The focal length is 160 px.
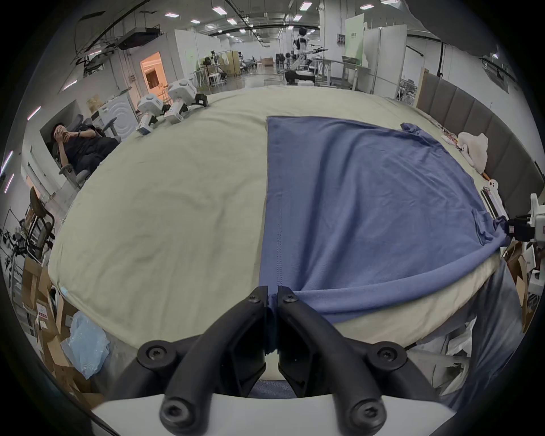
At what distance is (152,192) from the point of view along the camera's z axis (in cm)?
24.1

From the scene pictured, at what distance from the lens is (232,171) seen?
9.91 inches

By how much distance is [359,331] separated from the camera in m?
0.11

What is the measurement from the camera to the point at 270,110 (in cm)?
43.7

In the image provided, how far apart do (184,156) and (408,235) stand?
424mm

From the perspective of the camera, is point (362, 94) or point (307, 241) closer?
point (307, 241)

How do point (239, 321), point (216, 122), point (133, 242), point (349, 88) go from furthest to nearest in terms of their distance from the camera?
1. point (349, 88)
2. point (216, 122)
3. point (133, 242)
4. point (239, 321)

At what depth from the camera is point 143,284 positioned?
0.15 meters

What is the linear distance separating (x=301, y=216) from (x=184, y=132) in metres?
0.45

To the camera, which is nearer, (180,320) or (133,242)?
(180,320)

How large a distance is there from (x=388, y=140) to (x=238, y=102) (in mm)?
572

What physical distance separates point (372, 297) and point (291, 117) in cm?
42.9

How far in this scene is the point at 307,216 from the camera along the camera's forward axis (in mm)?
191

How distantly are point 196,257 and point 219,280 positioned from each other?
40 millimetres

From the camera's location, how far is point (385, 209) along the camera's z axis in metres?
0.19

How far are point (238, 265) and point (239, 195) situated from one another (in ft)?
0.33

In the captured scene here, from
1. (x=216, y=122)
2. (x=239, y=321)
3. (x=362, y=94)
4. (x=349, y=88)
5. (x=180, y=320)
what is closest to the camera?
(x=239, y=321)

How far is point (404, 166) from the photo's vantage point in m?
0.23

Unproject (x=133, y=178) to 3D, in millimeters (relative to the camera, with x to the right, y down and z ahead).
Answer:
(-330, -93, 280)

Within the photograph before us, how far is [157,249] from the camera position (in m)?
0.17

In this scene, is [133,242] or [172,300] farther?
[133,242]

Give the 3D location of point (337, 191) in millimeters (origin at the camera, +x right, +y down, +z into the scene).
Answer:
(91, -38, 213)

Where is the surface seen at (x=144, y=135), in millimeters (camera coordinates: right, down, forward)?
(-541, -349, 478)
